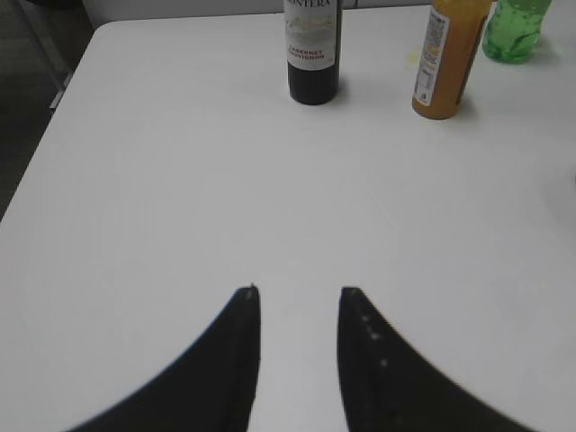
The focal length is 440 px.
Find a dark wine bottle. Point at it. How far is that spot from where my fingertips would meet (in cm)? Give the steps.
Where the fingertips would meet: at (298, 322), depth: about 12.0 cm
Dark wine bottle: at (313, 49), depth: about 46.1 cm
Forward = object depth - fingertip depth = 46.1 - 12.0 = 34.1 cm
Right of the fingertips: about 2.2 cm
Down from the fingertips: about -19.2 cm
Total distance = sqrt(forward^2 + right^2 + down^2) = sqrt(34.1^2 + 2.2^2 + (-19.2)^2) = 39.2 cm
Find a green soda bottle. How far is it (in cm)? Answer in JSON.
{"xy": [515, 31], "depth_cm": 51.6}
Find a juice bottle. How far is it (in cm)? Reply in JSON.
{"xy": [447, 56], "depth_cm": 43.7}
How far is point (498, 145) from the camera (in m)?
0.462
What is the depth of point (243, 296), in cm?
11.0
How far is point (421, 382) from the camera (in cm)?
7.5
